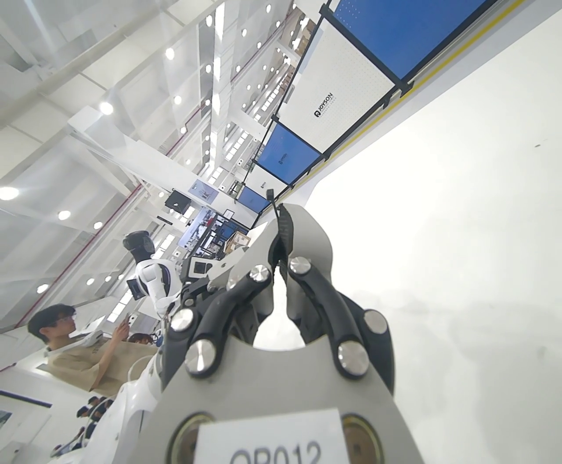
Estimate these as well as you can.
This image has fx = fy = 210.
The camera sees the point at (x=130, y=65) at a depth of 3.10 meters.
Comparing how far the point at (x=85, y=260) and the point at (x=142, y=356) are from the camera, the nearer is the point at (x=142, y=356).
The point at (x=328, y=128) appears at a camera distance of 2.81 meters.
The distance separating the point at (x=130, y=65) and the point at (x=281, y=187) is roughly 3.24 meters.
